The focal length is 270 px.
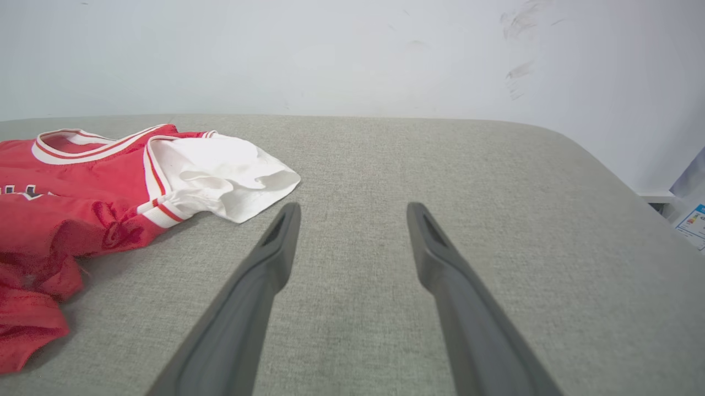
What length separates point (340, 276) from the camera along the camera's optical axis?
173mm

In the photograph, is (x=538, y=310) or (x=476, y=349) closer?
(x=476, y=349)

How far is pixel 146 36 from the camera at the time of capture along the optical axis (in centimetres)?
50.8

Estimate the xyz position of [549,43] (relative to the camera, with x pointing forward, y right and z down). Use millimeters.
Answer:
(474, 359, -276)

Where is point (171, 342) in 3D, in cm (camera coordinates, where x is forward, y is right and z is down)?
(14.2, -9.8, 8.0)

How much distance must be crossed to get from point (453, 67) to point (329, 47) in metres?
0.24

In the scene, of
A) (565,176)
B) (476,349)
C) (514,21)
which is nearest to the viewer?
(476,349)

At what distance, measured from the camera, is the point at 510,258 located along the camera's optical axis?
0.19 metres

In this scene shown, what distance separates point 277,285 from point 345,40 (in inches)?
20.48

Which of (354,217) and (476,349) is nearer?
(476,349)

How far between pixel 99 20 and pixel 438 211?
28.29 inches

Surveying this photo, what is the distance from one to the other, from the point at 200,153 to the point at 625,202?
388mm

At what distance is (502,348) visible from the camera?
5.7 centimetres

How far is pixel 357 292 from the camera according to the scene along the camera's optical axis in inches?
6.49

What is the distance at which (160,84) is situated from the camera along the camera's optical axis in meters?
0.56

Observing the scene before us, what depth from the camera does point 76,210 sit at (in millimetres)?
168

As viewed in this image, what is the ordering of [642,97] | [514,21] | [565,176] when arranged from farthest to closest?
[642,97] → [514,21] → [565,176]

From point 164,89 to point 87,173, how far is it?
408mm

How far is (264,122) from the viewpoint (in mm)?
367

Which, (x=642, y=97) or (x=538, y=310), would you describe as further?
(x=642, y=97)

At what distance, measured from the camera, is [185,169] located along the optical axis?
224 millimetres

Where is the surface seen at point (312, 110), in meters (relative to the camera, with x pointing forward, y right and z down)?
(0.580, -0.085, -0.184)

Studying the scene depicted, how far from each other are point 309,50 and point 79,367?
53.1cm
